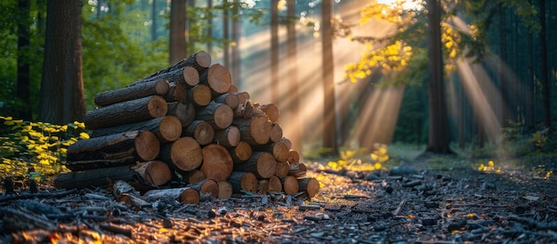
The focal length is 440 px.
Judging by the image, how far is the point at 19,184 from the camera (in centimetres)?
752

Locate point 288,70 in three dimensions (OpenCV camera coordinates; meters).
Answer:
(0.53, -2.63, 22.72)

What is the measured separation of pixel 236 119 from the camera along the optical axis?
8.20m

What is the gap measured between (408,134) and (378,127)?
4.06 m

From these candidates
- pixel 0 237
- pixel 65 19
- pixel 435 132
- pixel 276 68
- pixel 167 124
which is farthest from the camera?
pixel 276 68

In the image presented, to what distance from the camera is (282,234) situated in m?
5.45

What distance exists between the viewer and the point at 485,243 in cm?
486

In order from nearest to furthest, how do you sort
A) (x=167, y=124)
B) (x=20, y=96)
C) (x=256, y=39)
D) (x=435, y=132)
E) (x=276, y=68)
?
1. (x=167, y=124)
2. (x=20, y=96)
3. (x=435, y=132)
4. (x=276, y=68)
5. (x=256, y=39)

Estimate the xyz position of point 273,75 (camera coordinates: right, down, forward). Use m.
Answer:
(-0.25, -2.36, 22.39)

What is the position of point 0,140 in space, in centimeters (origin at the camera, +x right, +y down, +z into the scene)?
(-575, 38, 914)

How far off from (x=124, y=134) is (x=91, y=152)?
2.87 ft

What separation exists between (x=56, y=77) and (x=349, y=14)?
80.6 ft

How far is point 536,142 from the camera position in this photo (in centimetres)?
1720

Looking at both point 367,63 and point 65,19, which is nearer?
point 65,19

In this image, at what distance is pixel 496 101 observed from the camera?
29.7m

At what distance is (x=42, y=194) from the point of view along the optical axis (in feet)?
20.6

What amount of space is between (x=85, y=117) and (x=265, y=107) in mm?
3480

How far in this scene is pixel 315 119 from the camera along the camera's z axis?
49156mm

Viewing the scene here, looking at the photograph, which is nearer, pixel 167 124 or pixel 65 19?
pixel 167 124

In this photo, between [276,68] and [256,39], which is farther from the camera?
[256,39]

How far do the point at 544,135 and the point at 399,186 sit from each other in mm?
10582

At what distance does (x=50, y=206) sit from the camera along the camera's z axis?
522cm

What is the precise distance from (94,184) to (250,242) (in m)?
3.78
